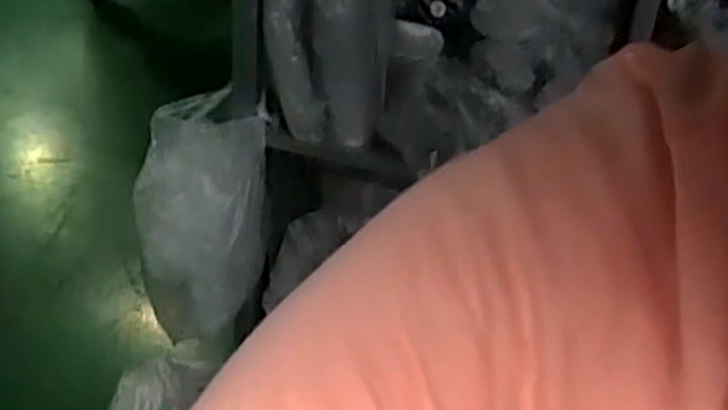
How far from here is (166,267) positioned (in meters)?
1.39

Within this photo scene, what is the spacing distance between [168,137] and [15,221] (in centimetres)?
123.8

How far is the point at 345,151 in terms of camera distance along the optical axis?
132.4 cm

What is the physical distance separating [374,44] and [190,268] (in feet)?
1.60

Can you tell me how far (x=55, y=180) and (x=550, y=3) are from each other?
187.9 centimetres

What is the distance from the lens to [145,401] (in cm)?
136.7

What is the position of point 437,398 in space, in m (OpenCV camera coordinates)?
(0.014, 0.038, 0.168)

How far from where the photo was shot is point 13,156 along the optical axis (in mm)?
2618

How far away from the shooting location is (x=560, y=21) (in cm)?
141.7

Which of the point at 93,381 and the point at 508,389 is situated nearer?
the point at 508,389

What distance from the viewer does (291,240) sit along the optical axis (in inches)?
63.26

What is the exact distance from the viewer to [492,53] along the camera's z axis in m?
1.41

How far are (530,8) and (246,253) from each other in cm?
64.2

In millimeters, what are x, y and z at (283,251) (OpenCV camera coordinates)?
(-149, 86, 1573)

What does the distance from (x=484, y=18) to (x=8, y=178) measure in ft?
5.54

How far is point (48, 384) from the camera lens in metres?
1.79

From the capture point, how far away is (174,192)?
135.5 cm

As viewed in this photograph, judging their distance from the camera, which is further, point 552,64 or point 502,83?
point 552,64

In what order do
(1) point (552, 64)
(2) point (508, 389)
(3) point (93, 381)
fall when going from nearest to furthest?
1. (2) point (508, 389)
2. (1) point (552, 64)
3. (3) point (93, 381)

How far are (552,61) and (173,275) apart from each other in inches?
27.77

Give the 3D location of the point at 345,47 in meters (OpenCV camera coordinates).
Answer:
(-0.025, -0.210, 1.142)

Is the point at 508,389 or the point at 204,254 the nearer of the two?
the point at 508,389

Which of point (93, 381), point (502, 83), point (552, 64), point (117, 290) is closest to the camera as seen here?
point (502, 83)
